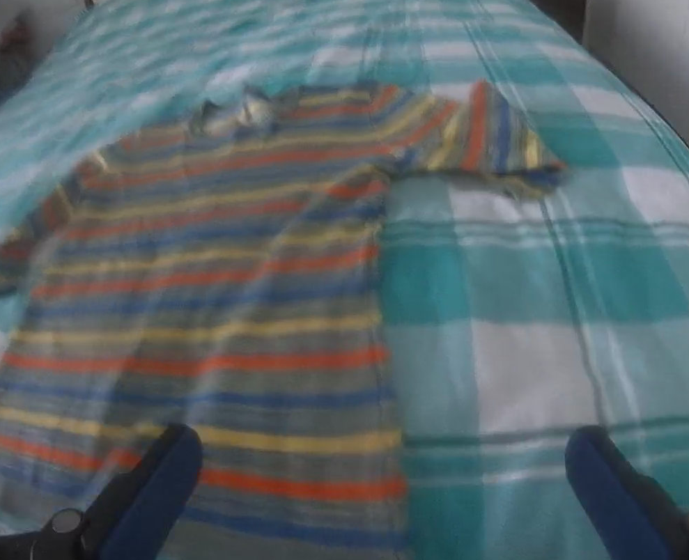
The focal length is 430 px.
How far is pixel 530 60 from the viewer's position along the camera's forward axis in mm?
495

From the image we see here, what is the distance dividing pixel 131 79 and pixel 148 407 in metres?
0.853

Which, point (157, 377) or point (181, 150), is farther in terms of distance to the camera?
point (181, 150)

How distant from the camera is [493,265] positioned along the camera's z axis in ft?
0.943

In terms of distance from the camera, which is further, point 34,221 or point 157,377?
point 34,221

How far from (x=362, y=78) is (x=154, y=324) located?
0.393 metres

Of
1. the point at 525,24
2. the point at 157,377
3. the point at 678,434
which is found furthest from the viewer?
the point at 525,24

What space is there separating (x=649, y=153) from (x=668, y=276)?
0.165m

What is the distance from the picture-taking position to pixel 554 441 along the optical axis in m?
0.203

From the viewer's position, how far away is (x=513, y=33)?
22.89 inches

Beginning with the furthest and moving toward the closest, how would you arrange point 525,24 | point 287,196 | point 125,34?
point 125,34 > point 525,24 > point 287,196

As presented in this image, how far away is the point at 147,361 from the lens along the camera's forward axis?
0.925ft

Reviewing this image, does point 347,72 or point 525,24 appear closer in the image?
point 347,72

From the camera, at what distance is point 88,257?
38.4 cm

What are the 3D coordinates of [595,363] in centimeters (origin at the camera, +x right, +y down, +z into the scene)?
(15.2, 4.9, 22.5)

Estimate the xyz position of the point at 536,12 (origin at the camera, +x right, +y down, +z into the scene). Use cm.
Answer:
(38.6, -57.2, 71.1)

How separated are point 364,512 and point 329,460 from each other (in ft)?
0.114

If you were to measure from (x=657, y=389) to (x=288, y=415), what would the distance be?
8.84 inches

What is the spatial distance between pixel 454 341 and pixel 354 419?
0.078 m

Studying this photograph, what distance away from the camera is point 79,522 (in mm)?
63

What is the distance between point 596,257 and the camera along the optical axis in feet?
0.911

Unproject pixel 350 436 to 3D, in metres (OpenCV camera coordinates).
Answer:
(0.002, 0.085, 0.225)

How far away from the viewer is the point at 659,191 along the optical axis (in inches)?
12.09
